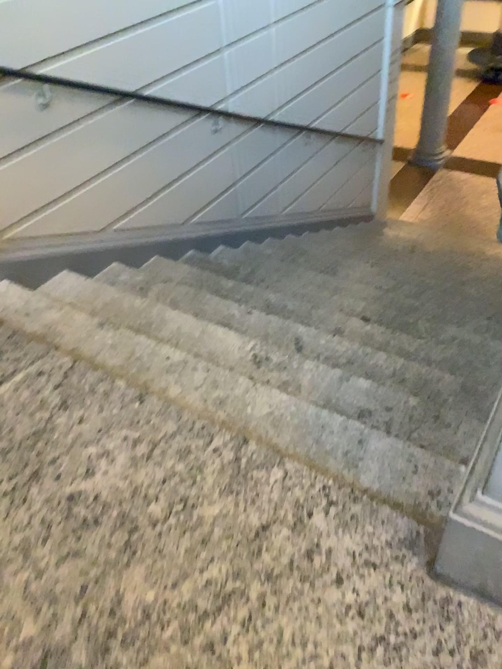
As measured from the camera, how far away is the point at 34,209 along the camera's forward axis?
273cm

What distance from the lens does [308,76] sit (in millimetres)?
4672

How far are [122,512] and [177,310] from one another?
4.42 ft

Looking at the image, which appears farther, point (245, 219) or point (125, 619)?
point (245, 219)

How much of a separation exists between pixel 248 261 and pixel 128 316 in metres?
1.52

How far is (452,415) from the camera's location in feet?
6.84

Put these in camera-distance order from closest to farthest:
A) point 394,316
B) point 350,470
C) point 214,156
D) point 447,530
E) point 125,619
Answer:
point 447,530 < point 125,619 < point 350,470 < point 394,316 < point 214,156

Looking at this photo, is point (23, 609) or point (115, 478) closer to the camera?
point (23, 609)

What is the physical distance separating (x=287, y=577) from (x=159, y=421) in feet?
2.05

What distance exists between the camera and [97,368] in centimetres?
198

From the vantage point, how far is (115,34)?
282 cm

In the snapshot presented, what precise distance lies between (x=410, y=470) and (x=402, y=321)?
1586 millimetres

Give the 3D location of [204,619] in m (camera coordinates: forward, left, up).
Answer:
(1.26, 0.10, -0.66)

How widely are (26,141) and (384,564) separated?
2323mm

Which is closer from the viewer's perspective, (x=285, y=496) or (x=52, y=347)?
(x=285, y=496)

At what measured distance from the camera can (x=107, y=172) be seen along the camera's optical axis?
3062mm

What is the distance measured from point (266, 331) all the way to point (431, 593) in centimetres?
153

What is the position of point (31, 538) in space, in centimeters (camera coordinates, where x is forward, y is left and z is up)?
(144, 57, -55)

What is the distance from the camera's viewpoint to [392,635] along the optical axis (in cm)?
120

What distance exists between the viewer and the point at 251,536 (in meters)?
1.40

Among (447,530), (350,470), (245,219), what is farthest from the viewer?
(245,219)

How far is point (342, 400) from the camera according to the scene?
208 centimetres

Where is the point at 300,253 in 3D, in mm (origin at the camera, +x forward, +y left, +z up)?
(4398, -401, 583)
